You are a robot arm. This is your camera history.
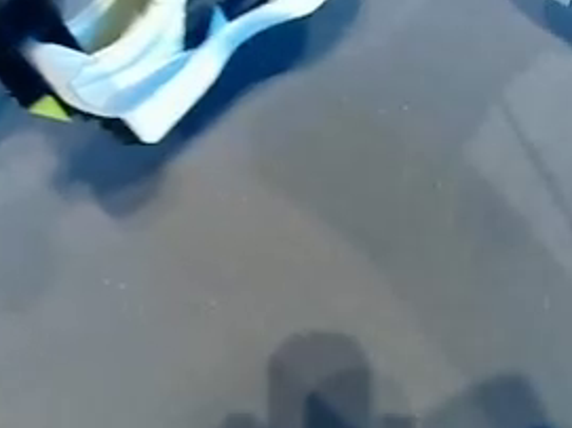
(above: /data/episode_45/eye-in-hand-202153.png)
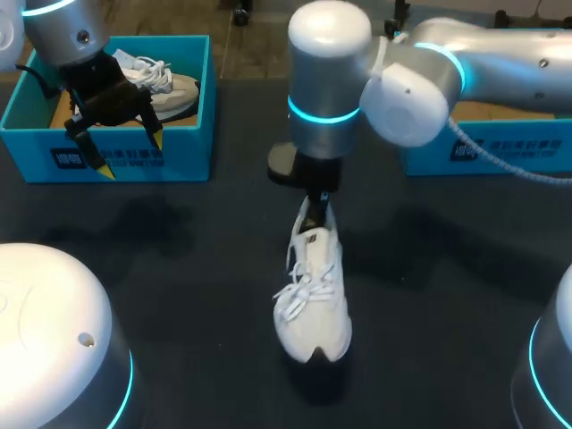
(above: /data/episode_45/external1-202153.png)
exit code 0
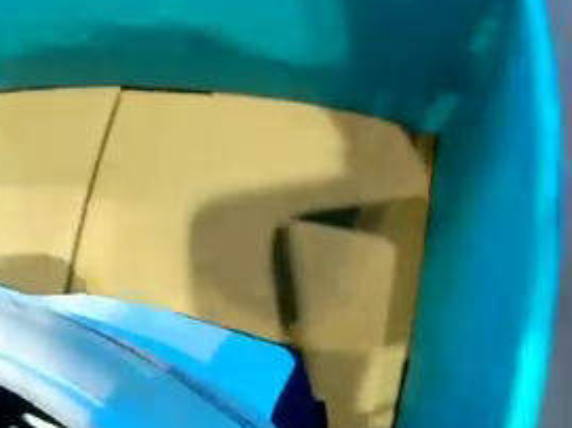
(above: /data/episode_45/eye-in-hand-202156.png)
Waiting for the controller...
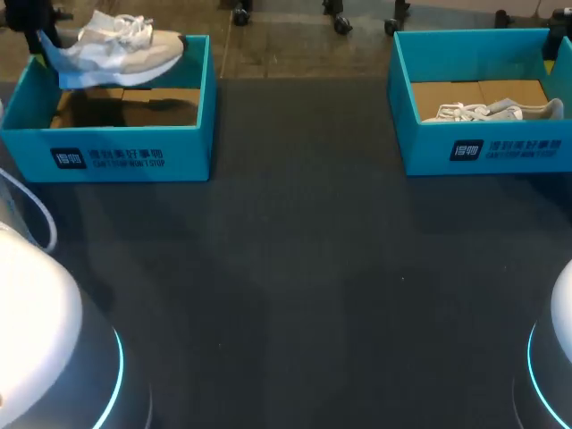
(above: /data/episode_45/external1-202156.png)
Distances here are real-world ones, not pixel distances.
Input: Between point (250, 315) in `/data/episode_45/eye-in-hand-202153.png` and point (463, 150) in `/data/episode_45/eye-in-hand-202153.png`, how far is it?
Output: The distance from point (463, 150) in `/data/episode_45/eye-in-hand-202153.png` to point (250, 315) in `/data/episode_45/eye-in-hand-202153.png` is 0.211 metres.
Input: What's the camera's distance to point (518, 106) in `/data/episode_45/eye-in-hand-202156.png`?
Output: The picture puts point (518, 106) in `/data/episode_45/eye-in-hand-202156.png` at a depth of 0.146 metres.
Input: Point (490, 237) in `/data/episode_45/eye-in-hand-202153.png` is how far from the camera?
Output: Along the camera's viewing axis, point (490, 237) in `/data/episode_45/eye-in-hand-202153.png` is 0.308 metres out.
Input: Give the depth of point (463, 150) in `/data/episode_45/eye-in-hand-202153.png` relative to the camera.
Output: The estimated depth of point (463, 150) in `/data/episode_45/eye-in-hand-202153.png` from the camera is 0.340 metres.
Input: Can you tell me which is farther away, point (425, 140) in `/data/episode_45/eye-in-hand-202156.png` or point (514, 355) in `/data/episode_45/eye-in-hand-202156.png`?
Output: Of point (425, 140) in `/data/episode_45/eye-in-hand-202156.png` and point (514, 355) in `/data/episode_45/eye-in-hand-202156.png`, the one sitting further away is point (425, 140) in `/data/episode_45/eye-in-hand-202156.png`.
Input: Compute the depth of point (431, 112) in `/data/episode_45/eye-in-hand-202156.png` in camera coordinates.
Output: Point (431, 112) in `/data/episode_45/eye-in-hand-202156.png` appears at a camera distance of 0.256 metres.
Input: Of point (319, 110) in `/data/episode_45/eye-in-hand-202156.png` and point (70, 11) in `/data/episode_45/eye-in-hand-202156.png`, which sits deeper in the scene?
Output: Of point (319, 110) in `/data/episode_45/eye-in-hand-202156.png` and point (70, 11) in `/data/episode_45/eye-in-hand-202156.png`, the one with the larger depth is point (319, 110) in `/data/episode_45/eye-in-hand-202156.png`.
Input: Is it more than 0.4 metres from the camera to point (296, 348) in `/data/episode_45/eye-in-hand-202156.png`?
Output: no
